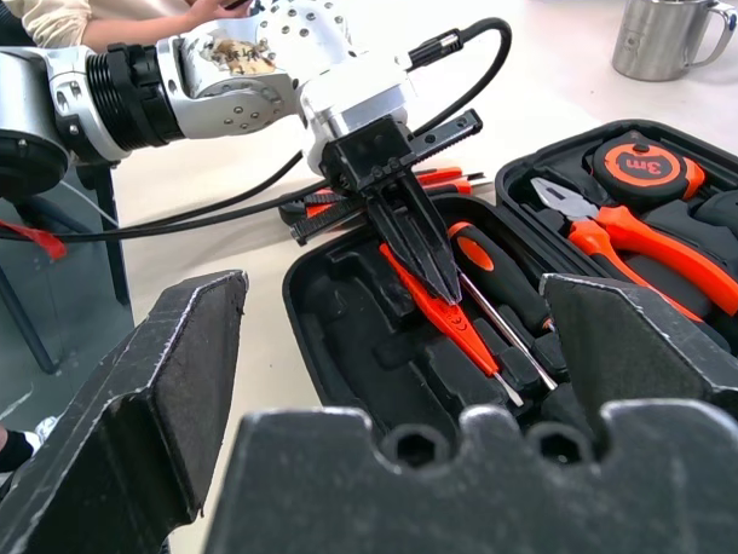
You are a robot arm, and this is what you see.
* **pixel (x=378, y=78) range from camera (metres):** 0.23
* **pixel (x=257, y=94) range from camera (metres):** 0.28
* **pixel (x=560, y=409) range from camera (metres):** 0.22
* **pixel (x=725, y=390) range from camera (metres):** 0.06
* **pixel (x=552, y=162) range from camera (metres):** 0.33
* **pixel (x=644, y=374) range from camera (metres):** 0.07
